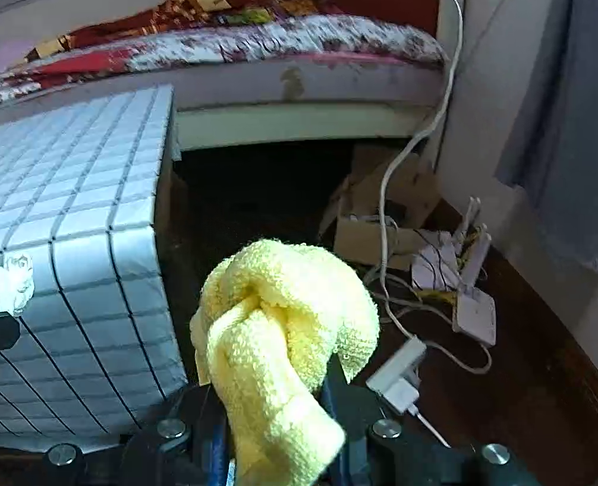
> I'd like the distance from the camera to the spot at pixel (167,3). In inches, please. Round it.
58 inches.
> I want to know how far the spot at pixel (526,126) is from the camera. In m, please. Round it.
0.53 meters.
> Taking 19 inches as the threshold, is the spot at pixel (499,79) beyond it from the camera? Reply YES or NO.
YES.
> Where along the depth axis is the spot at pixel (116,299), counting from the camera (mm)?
244 millimeters.
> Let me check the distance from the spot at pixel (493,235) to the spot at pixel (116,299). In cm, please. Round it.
90 centimeters.
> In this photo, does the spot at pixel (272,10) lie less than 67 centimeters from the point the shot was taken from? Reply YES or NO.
NO.
